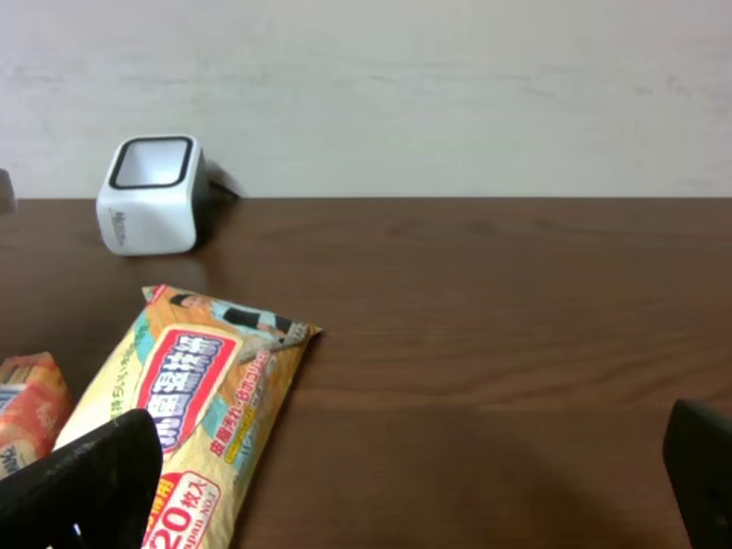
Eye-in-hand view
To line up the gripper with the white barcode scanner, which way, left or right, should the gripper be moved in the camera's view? left
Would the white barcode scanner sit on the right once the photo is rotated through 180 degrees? yes
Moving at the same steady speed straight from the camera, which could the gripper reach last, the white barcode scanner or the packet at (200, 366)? the white barcode scanner
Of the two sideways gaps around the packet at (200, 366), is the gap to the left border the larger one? no
